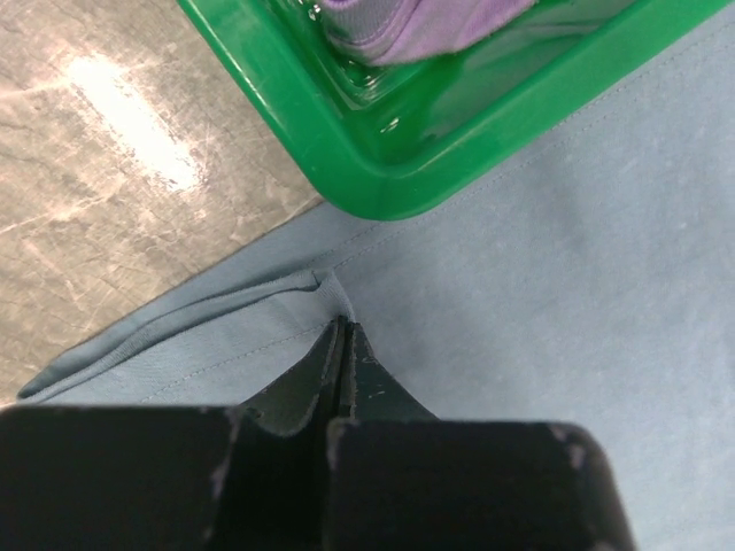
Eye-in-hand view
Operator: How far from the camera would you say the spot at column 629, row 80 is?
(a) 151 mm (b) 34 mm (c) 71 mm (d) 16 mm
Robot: (a) 151 mm
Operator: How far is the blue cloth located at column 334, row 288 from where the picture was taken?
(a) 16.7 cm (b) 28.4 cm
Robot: (a) 16.7 cm
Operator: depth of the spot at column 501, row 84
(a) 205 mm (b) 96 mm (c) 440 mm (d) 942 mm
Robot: (b) 96 mm
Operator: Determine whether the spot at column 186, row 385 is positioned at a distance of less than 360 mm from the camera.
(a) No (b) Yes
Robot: (b) Yes
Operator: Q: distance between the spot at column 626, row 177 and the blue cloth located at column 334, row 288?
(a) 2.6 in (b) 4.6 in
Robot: (b) 4.6 in
